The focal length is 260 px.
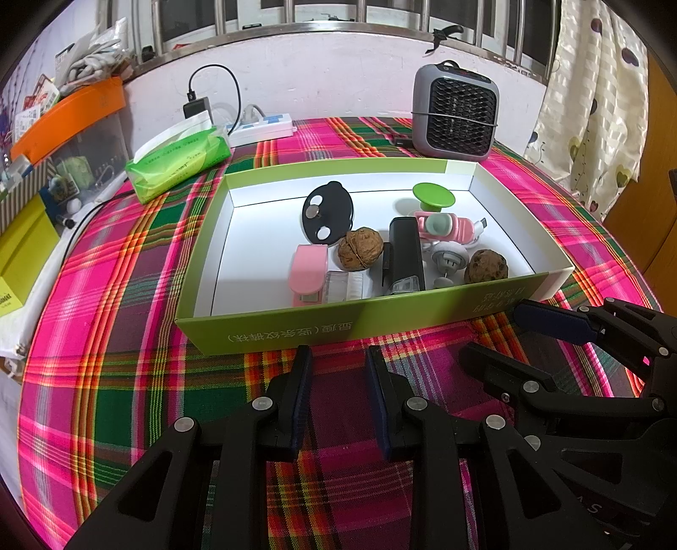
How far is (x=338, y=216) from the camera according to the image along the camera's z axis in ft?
0.549

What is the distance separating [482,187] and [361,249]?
16.5 cm

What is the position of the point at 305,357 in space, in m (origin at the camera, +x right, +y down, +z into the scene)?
(-0.014, 0.030, 0.107)

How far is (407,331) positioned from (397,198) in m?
0.134

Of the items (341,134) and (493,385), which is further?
(341,134)

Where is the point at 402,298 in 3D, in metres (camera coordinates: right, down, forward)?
(0.028, 0.004, 0.109)

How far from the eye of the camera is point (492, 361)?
9.9 centimetres

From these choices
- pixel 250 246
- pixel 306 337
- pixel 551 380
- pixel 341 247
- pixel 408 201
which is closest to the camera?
pixel 551 380

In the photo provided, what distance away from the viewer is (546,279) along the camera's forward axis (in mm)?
123

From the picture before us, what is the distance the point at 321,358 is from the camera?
0.421ft

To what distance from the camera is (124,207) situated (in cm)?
24.7

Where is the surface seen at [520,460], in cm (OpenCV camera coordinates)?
(5.1, 4.8, 4.7)

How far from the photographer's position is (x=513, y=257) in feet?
0.575

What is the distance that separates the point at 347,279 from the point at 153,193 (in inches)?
10.86

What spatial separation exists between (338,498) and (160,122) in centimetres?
65.9

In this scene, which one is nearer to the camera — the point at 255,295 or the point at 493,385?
the point at 493,385

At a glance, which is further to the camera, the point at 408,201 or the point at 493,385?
the point at 408,201

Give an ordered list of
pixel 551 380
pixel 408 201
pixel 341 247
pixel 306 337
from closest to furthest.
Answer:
1. pixel 551 380
2. pixel 306 337
3. pixel 341 247
4. pixel 408 201

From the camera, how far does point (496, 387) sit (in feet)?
0.291

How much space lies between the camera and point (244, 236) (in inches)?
7.40

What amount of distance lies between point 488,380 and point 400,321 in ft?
0.172

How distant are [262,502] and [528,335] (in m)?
0.167

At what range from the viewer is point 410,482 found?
0.288ft
